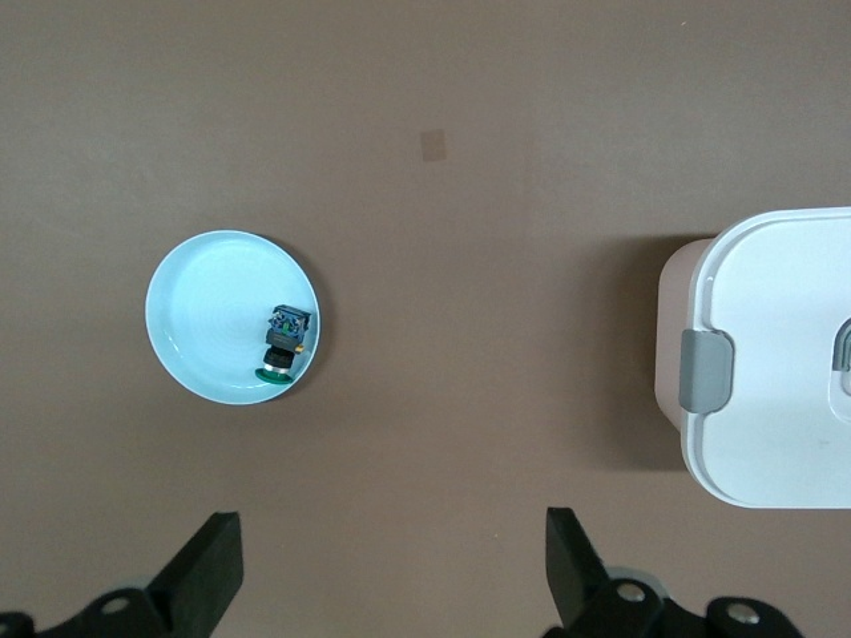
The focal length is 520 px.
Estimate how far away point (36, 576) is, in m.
0.620
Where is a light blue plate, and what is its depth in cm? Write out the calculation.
Position in the image: (214, 291)
Edge pixels: (146, 317), (319, 317)
Apparent span = 319 − 146 = 173 px
Actual span ≈ 18.5 cm
Distance from the camera = focal length × actual span / apparent span = 520 × 18.5 / 173 = 55.6 cm
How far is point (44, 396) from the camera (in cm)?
58.1
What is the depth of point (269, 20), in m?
0.504
